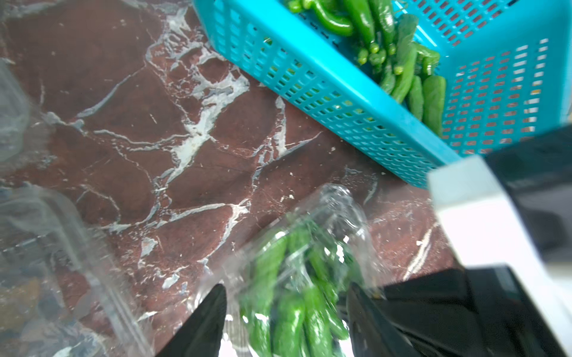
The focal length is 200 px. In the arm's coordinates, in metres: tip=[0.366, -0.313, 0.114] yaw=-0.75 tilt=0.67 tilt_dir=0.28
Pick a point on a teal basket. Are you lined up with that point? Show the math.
Teal basket: pixel (501, 42)
Going straight down, the gripper lands at: (246, 246)
Offset right in the image ≈ 0.281 m
Offset up in the image ≈ 0.211 m
Image right, in the arm's axes = (cos(yaw), sin(yaw)) = (cos(-0.75), sin(-0.75)) = (0.732, -0.682)
Image up, in the arm's axes = (-sin(yaw), cos(yaw)) = (0.682, 0.732)
Move = offset right × image right + offset up × image up = 0.281 × (0.732, -0.682) + 0.211 × (0.682, 0.732) = (0.350, -0.037) m
Goal = tip + move = (0.366, -0.313) + (0.350, -0.037) = (0.716, -0.350) m
Length of the move = √(0.350² + (-0.037)²) = 0.352 m
Lined up (within 0.02 m)? 0.352 ≥ 0.02, so no
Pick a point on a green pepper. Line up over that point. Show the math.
Green pepper: pixel (364, 25)
Going straight down, the gripper lands at: (246, 246)
Offset right in the image ≈ 0.100 m
Offset up in the image ≈ 0.196 m
Image right, in the arm's axes = (cos(yaw), sin(yaw)) = (cos(-0.75), sin(-0.75)) = (0.732, -0.682)
Image up, in the arm's axes = (-sin(yaw), cos(yaw)) = (0.682, 0.732)
Move = offset right × image right + offset up × image up = 0.100 × (0.732, -0.682) + 0.196 × (0.682, 0.732) = (0.207, 0.075) m
Goal = tip + move = (0.366, -0.313) + (0.207, 0.075) = (0.573, -0.238) m
Length of the move = √(0.207² + 0.075²) = 0.220 m
Lined up to begin with (within 0.02 m)? 0.220 ≥ 0.02, so no
